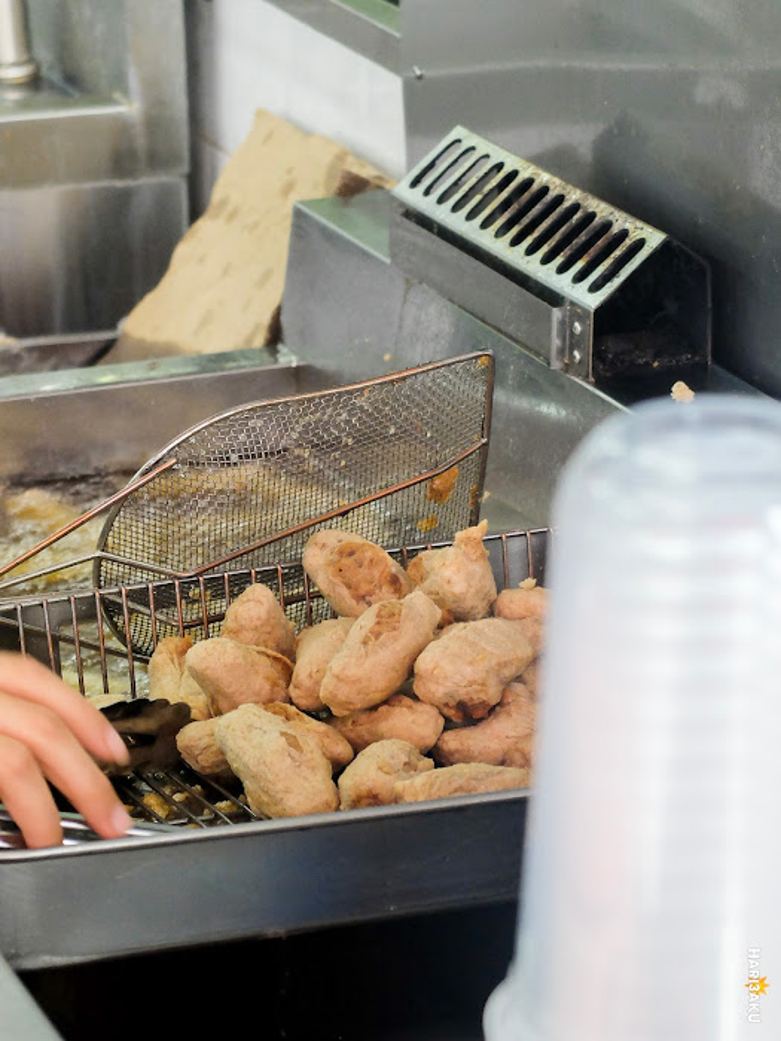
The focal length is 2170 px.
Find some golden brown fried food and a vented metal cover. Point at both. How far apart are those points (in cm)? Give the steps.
Golden brown fried food: pixel (460, 781), depth: about 122.6 cm
Vented metal cover: pixel (551, 263), depth: about 161.2 cm
Gap in the image plane: about 34.7 cm
Depth gap = 161.2 - 122.6 = 38.6 cm
Distance = sqrt(gap in the image plane^2 + depth gap^2) = sqrt(34.7^2 + 38.6^2) = 51.9 cm
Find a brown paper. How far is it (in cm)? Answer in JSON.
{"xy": [241, 246], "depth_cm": 230.7}
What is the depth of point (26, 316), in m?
2.693
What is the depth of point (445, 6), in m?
1.857
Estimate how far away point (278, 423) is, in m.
1.589
